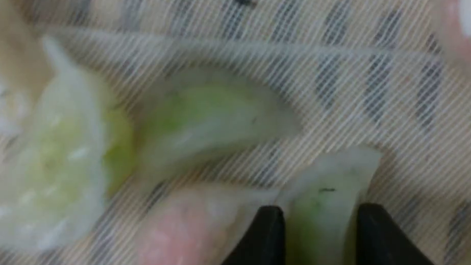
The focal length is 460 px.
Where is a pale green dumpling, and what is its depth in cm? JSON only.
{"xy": [324, 184], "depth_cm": 11.4}
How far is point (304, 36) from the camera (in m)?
0.116
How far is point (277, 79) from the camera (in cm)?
11.7
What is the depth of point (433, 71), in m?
0.116
